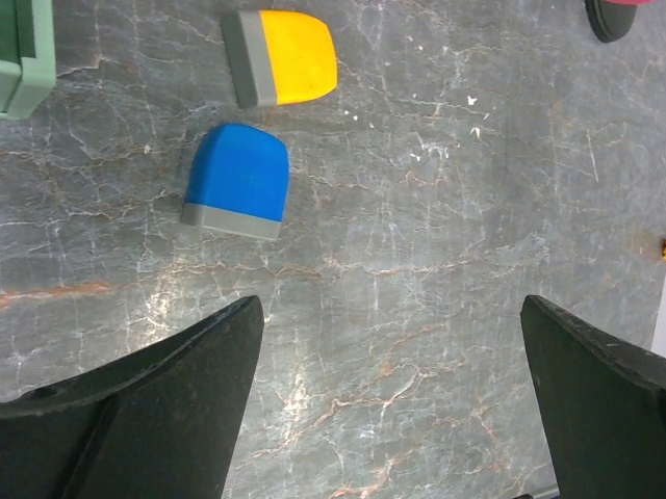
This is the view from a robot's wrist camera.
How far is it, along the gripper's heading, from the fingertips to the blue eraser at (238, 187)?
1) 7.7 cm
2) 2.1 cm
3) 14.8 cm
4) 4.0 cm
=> 1
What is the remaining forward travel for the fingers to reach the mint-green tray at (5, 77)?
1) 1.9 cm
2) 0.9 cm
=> 1
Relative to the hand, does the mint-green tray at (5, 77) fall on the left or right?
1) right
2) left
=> 2
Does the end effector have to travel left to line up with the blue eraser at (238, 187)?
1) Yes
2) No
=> 1
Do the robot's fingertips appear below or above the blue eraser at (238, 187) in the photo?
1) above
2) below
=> 2
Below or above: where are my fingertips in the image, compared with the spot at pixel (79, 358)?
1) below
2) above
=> 2
